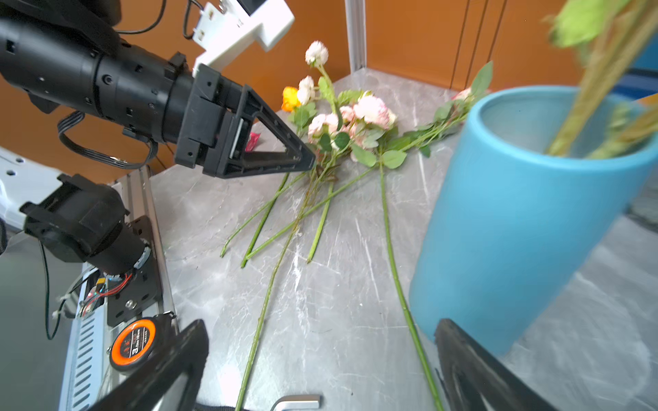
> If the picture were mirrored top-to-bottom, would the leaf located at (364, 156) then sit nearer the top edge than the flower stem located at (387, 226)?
No
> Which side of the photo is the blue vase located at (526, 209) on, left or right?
Right
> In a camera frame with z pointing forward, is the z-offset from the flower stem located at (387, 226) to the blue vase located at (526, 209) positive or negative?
Negative
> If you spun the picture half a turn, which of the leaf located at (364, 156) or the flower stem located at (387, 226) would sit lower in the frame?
The leaf
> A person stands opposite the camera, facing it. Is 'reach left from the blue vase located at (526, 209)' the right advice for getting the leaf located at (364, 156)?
No
